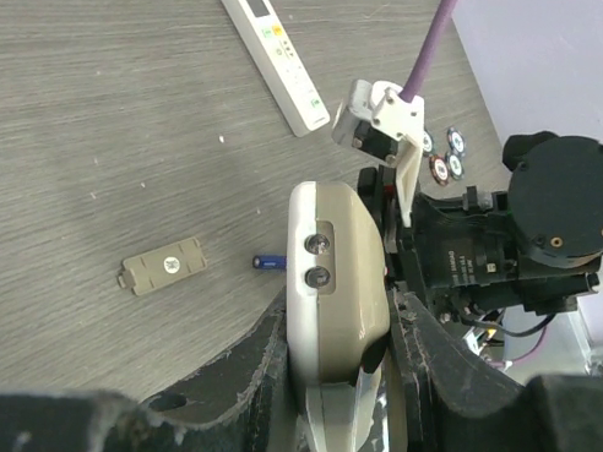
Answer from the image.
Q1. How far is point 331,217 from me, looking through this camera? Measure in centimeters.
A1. The camera is 11.3 cm from point 331,217.

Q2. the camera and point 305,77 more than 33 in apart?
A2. no

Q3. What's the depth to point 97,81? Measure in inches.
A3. It's 14.2 in away.

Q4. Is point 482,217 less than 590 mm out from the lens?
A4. yes

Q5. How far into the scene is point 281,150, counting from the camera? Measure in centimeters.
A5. About 46.1 cm from the camera.

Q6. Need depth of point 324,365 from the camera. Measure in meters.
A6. It's about 0.101 m away.

